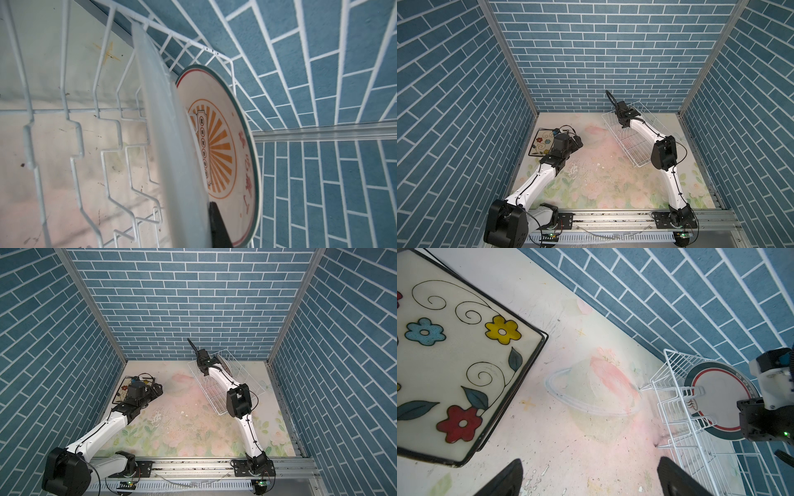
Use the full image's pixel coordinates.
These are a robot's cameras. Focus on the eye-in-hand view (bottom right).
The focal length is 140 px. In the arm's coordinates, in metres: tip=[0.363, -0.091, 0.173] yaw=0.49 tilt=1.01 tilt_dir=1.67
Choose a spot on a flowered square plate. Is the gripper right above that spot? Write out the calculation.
Flowered square plate: at (450, 356)
Where the gripper would land: (534, 459)
Gap right in the picture: about -0.132 m
Gap up in the picture: about 0.119 m
Picture right, in the arm's axes = (cos(yaw), sin(yaw)) = (cos(0.49), sin(0.49)) = (0.882, 0.471)
Picture up, in the arm's axes = (-sin(yaw), cos(yaw)) = (-0.471, 0.882)
Move = gap right * picture right + gap up * picture up = -0.132 * (0.882, 0.471) + 0.119 * (-0.471, 0.882) = (-0.172, 0.043) m
Target = tip + move = (0.363, -0.091) + (-0.172, 0.043) = (0.191, -0.048) m
Distance to move = sqrt((-0.172)^2 + 0.043^2) = 0.177 m
Lined up (within 0.02 m)? 0.177 >= 0.02, so no
